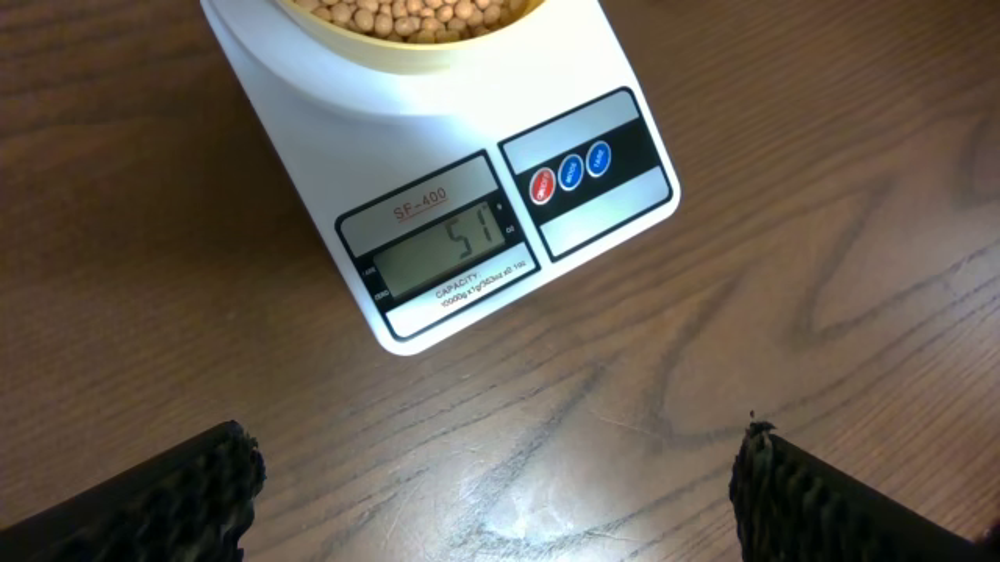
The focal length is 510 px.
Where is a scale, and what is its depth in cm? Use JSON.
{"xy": [480, 172], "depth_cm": 20.7}
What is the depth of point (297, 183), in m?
0.19
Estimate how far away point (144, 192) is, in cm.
19.9
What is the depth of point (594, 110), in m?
0.22
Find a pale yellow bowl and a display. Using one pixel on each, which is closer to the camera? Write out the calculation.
Pale yellow bowl: pixel (383, 55), depth ≈ 15.7 cm
Display: pixel (463, 236), depth ≈ 20.7 cm
Comparison: 15.7 < 20.7
Closer: pale yellow bowl
